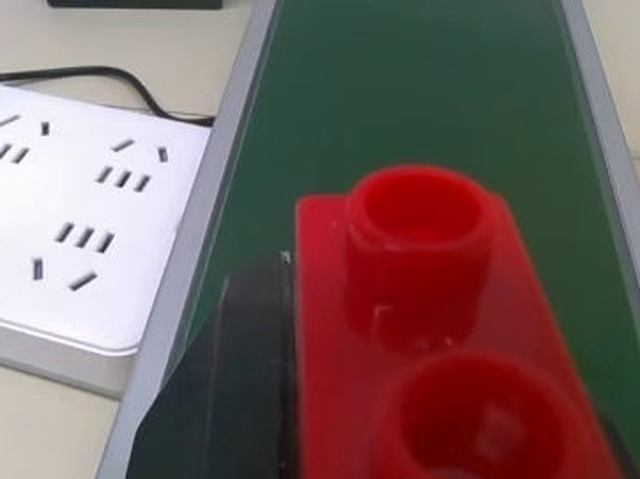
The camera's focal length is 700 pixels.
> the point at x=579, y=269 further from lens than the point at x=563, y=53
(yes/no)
No.
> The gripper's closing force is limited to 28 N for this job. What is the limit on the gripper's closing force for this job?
28 N
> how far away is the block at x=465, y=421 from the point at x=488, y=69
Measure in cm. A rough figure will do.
16 centimetres.
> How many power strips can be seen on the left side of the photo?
One
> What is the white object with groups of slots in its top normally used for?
Plugging in electrical devices
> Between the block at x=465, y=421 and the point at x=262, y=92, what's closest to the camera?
The block at x=465, y=421.
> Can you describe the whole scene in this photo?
A red plastic block with round hollow studs is close to the camera, above a dark green surface with grey edges. To the left, a white power strip sits on a pale surface with a black cable behind it. Dark gripper parts are visible beside the red block.
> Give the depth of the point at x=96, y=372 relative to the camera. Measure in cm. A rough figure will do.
20 centimetres.
